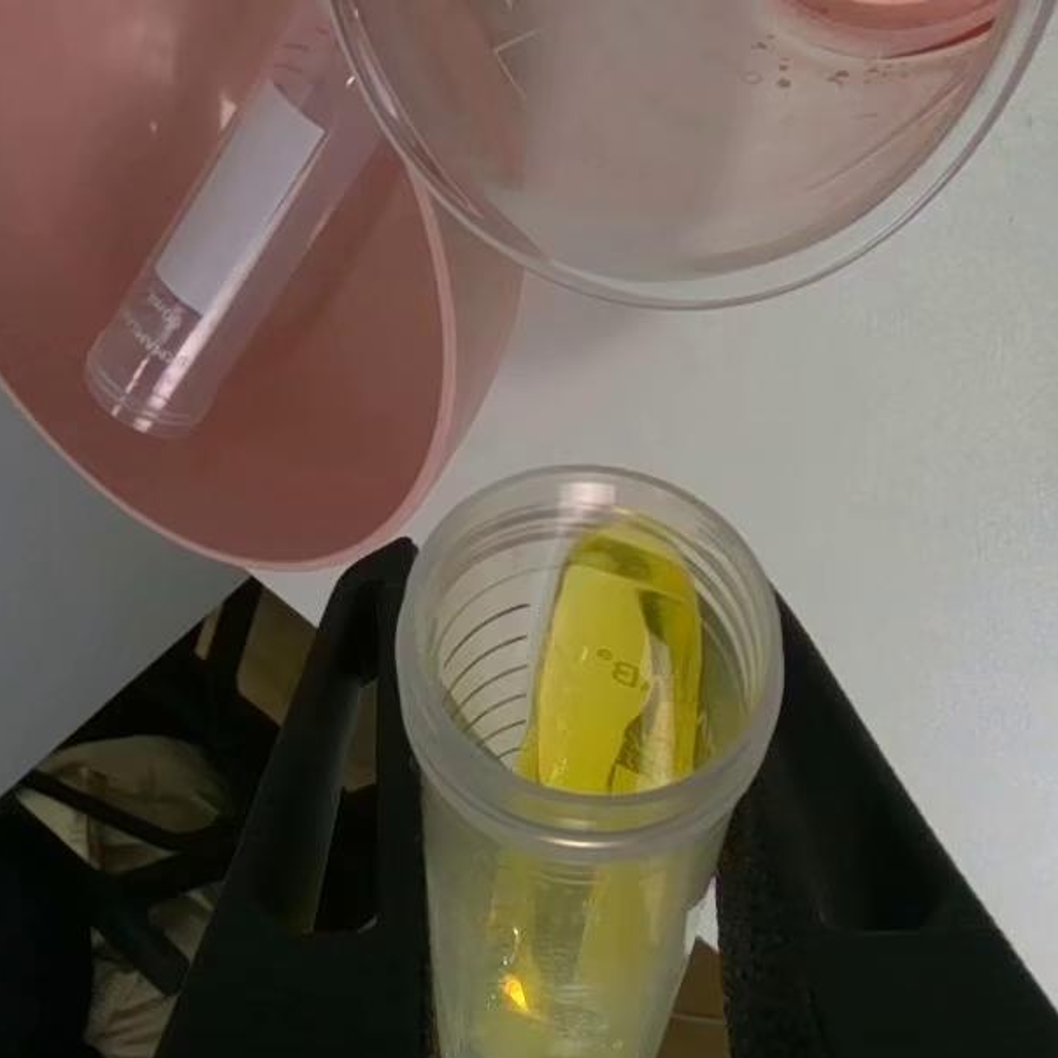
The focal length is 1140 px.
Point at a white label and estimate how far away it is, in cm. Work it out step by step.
Pixel: (220, 246)
Endpoints: (183, 301), (293, 107)
Size in the image = √((293 - 183)² + (301 - 107)²) = 223 px
Real size ≈ 4.8 cm
Depth = focal length · real size / size in the image = 1140 · 4.8 / 223 = 24.5 cm
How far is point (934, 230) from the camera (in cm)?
21.6
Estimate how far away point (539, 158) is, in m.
0.25
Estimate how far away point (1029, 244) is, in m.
0.21
